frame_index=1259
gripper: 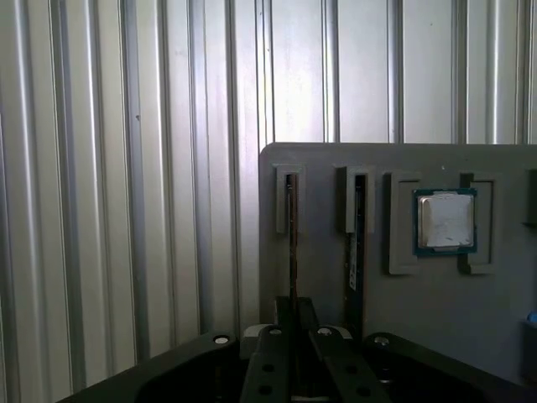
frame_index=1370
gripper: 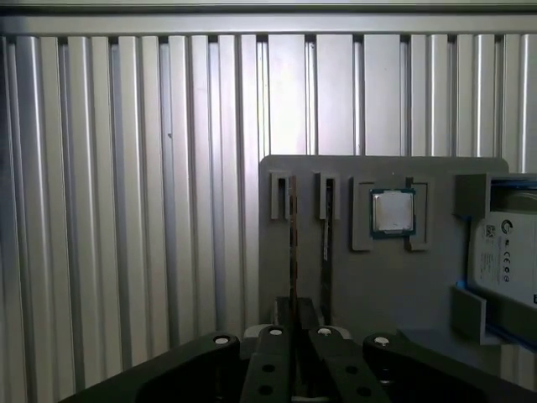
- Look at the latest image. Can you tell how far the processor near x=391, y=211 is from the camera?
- 0.257 m
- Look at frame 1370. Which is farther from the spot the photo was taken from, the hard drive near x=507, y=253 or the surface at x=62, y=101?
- the surface at x=62, y=101
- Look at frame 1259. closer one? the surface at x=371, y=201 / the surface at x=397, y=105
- the surface at x=371, y=201
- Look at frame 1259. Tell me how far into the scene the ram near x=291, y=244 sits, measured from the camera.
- 0.189 m
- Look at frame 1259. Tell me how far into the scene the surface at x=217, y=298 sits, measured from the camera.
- 0.200 m
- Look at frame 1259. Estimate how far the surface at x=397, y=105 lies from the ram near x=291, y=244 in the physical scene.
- 0.104 m
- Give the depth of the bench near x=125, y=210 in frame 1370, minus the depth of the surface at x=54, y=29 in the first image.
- 0.076 m
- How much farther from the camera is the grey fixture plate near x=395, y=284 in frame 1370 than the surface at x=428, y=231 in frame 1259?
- 0.088 m
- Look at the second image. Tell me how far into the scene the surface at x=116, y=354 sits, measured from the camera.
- 0.274 m
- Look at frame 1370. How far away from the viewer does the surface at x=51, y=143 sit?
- 0.264 m
